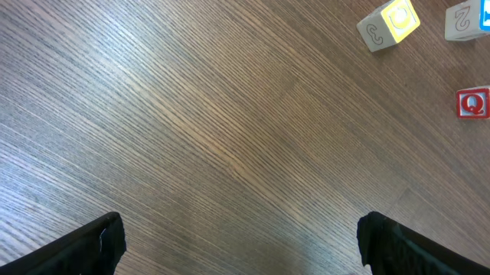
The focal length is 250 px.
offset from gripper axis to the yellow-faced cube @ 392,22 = 12 centimeters right, 7 centimeters up.
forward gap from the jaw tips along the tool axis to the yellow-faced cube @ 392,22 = 15 centimeters.
